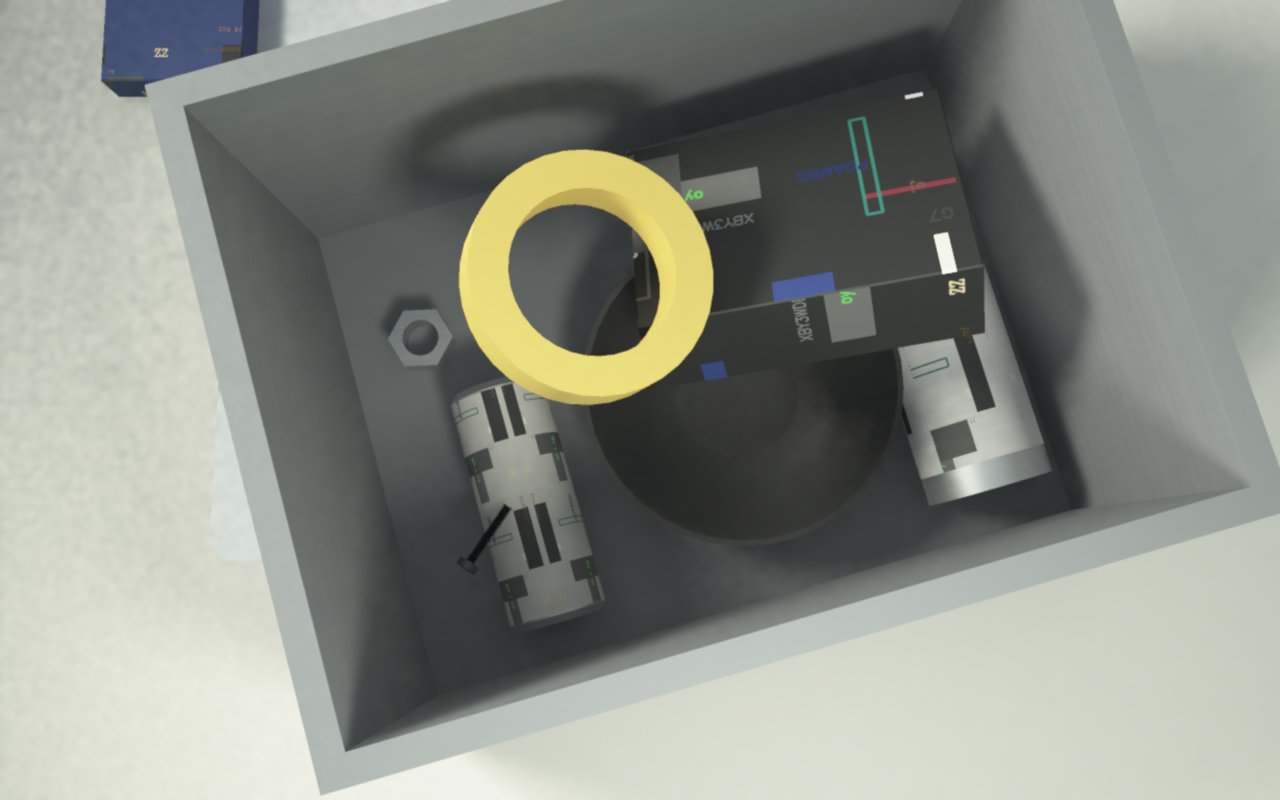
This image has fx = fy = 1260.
At its longest, the can at pixel (537, 498) measures roughly 13.3 cm.
The physical width of the nut comes out to 3.2 cm.
Comparing the can at pixel (537, 498) with the roll of tape at pixel (625, 200), the object at greater depth is the can.
Edge to edge, the roll of tape at pixel (625, 200) spans 11.0 cm.
